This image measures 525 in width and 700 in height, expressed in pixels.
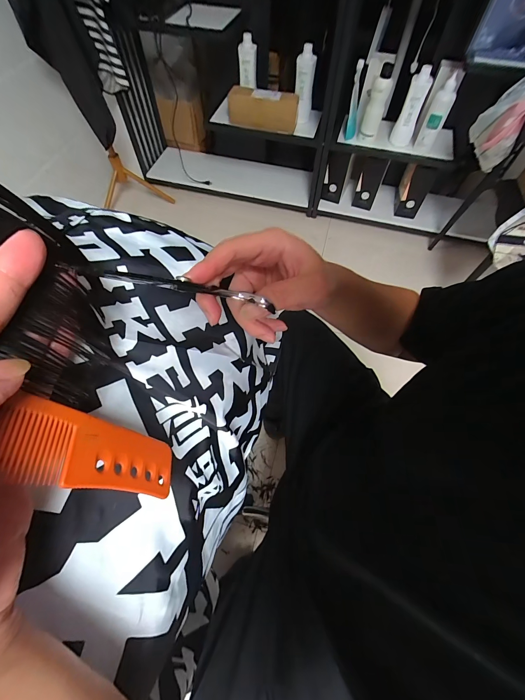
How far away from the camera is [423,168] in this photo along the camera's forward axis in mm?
1229

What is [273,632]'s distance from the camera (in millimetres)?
402

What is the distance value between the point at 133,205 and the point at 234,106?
2.224 feet

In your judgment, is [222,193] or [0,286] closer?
[0,286]

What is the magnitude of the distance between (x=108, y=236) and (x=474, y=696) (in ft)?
1.123

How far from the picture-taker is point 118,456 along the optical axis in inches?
6.07

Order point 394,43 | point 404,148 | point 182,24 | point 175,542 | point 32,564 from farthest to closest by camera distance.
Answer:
point 394,43
point 404,148
point 182,24
point 175,542
point 32,564

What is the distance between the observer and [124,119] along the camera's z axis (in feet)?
4.142

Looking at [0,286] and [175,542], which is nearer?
[0,286]

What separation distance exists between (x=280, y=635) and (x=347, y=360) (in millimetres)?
444

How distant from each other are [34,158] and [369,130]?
1.468 metres

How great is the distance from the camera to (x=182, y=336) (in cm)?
24.1

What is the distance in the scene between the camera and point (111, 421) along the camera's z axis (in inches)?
7.15

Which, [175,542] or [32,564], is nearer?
[32,564]

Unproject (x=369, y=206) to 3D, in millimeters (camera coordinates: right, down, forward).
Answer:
(513, -691, 1416)

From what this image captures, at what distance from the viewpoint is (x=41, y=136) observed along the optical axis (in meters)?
1.263

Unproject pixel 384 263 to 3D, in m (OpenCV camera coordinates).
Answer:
(0.659, -0.466, 1.587)

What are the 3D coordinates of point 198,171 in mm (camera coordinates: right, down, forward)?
(-317, -887, 1464)

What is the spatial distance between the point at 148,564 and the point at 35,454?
4.86 inches

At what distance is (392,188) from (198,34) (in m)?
1.000

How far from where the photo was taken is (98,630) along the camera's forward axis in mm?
168

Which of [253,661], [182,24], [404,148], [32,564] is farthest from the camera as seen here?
[404,148]

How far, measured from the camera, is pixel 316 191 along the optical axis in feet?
4.612
